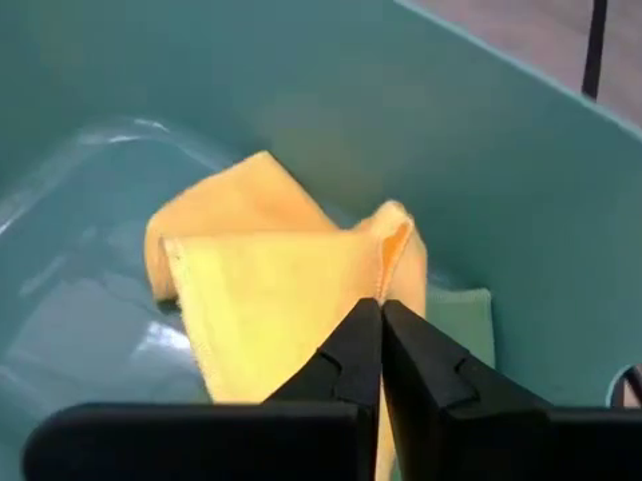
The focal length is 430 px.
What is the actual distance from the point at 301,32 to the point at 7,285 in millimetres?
168

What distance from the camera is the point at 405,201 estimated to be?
219mm

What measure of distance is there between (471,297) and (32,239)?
0.689ft

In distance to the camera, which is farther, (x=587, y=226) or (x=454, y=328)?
(x=454, y=328)

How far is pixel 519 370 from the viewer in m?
0.176

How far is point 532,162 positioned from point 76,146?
219mm

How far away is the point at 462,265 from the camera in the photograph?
223mm

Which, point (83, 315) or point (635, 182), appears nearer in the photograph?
point (635, 182)

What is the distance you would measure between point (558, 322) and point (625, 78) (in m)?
2.299

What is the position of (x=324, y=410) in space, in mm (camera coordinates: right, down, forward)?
(0, 14, 36)

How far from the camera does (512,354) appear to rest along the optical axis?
0.601 ft

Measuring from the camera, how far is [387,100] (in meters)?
0.183

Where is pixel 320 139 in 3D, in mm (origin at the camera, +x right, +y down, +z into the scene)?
(0, -49, 213)

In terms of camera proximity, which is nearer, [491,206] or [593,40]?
[491,206]

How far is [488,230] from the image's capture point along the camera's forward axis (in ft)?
0.661

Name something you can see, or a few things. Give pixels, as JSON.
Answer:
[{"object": "yellow cloth", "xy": [258, 294]}]

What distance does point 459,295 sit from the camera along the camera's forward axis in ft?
0.695

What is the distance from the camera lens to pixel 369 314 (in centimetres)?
9.3
